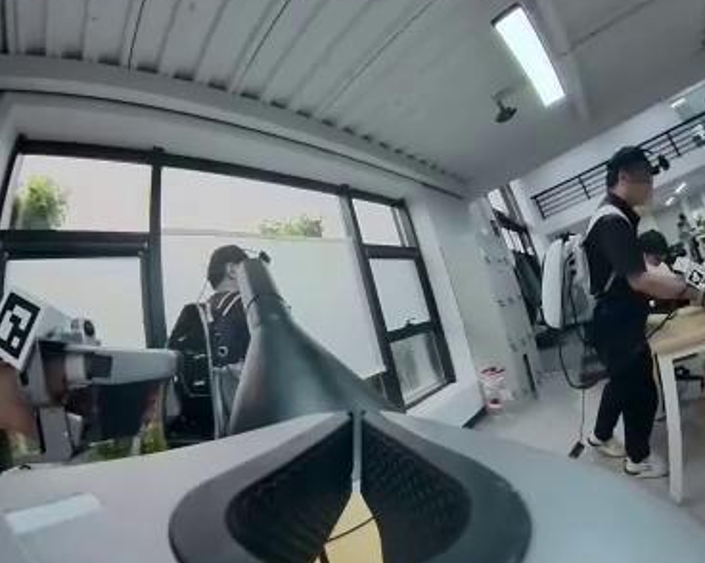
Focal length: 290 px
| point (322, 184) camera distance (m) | 2.67 |
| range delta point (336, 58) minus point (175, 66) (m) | 0.28 |
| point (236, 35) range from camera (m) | 1.32 |
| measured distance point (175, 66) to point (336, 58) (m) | 1.05 |
